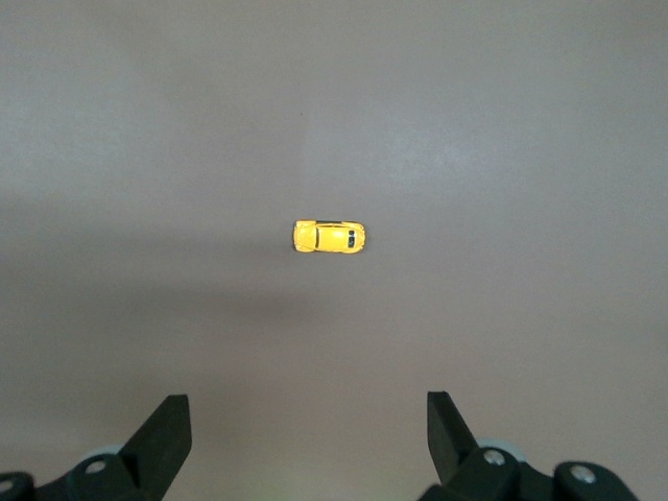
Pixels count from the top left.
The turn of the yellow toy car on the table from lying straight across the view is 2°.
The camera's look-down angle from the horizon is 82°.
